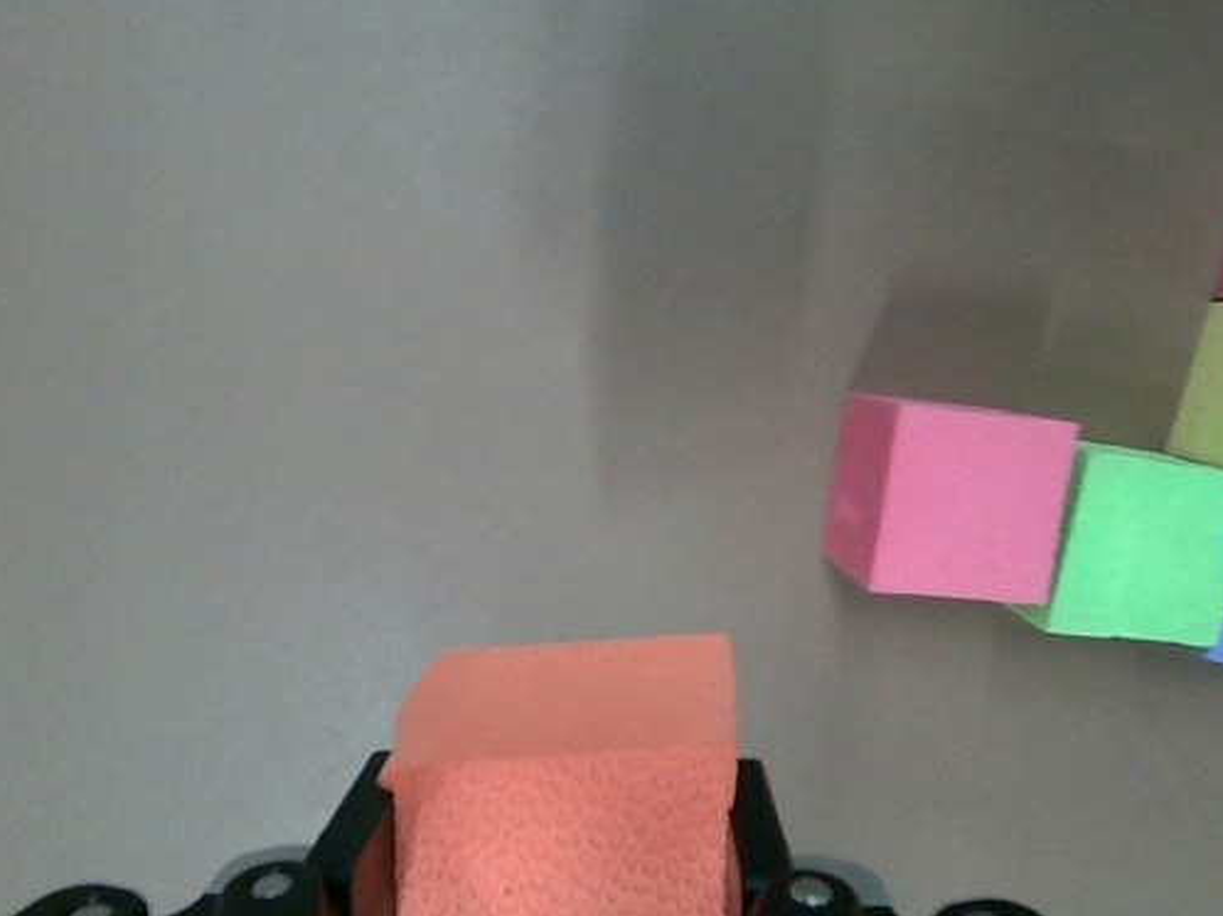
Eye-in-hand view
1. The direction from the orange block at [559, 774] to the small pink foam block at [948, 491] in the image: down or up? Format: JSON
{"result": "up"}
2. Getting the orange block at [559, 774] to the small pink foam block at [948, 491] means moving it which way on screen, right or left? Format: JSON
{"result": "right"}
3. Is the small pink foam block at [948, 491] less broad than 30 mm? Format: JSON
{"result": false}
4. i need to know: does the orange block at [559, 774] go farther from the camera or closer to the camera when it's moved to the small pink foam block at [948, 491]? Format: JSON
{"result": "farther"}
